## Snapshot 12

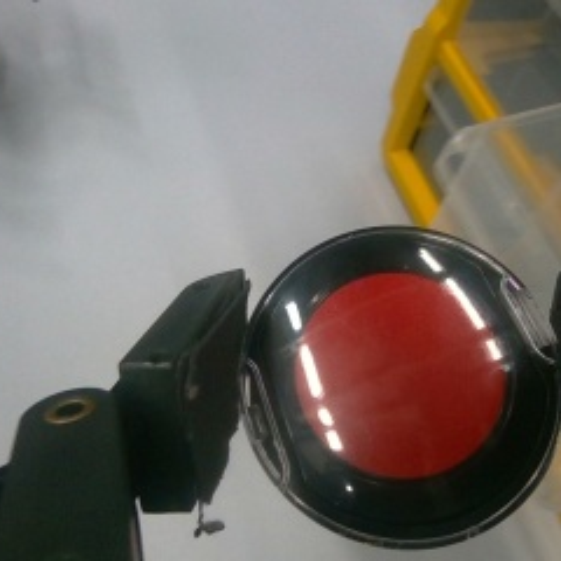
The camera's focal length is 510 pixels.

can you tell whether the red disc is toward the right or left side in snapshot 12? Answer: Right.
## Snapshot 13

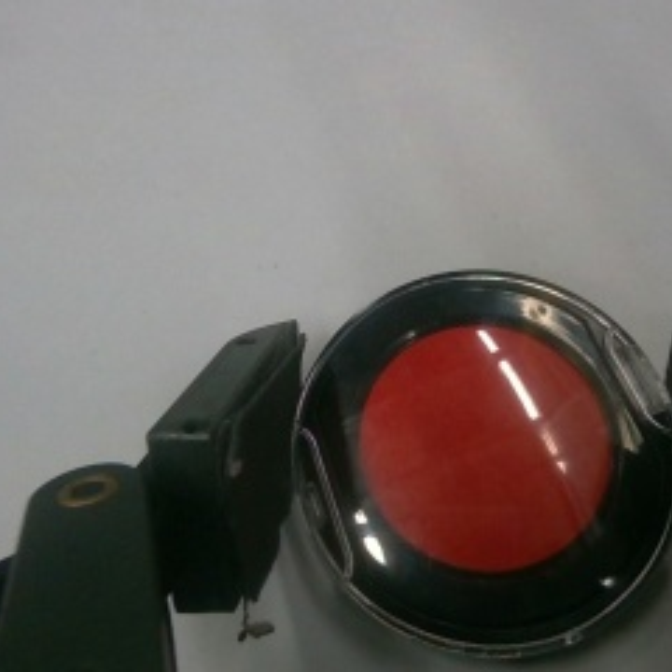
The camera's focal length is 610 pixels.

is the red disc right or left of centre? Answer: Right.
